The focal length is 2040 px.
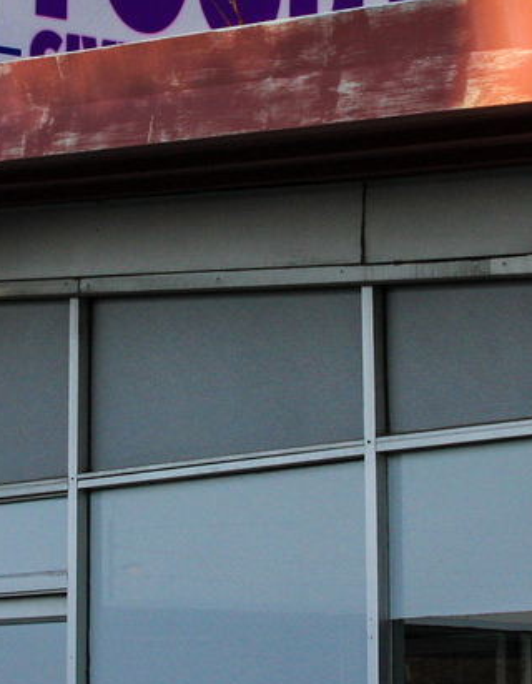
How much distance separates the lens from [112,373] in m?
7.59

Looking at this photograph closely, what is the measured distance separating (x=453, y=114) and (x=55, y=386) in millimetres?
2530

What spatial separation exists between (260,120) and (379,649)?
174cm

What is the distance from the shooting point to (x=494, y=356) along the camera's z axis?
6.46 metres

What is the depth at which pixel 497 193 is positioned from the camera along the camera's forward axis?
6.50m

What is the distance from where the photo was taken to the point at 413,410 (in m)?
6.64

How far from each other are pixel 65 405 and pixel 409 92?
2.43m

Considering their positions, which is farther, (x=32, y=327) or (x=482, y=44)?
(x=32, y=327)

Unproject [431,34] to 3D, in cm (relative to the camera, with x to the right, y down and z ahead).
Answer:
(47, -88, 579)

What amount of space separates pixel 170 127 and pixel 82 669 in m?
2.20

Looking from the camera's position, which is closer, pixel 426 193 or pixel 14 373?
pixel 426 193

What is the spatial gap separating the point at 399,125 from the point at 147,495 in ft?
6.65

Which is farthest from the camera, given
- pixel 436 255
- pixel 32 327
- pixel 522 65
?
pixel 32 327

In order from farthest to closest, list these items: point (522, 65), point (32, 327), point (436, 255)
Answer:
point (32, 327), point (436, 255), point (522, 65)

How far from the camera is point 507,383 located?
642 centimetres

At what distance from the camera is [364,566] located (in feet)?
21.8

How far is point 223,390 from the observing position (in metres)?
7.21

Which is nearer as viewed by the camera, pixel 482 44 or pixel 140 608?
pixel 482 44

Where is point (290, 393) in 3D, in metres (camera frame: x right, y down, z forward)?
(0.08, 0.18, 7.00)

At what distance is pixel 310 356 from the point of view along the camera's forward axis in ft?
22.8

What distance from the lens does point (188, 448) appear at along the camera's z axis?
7283mm

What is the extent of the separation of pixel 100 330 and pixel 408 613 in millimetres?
1778

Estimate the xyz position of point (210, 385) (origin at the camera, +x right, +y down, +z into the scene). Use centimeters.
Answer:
(-20, 15, 726)
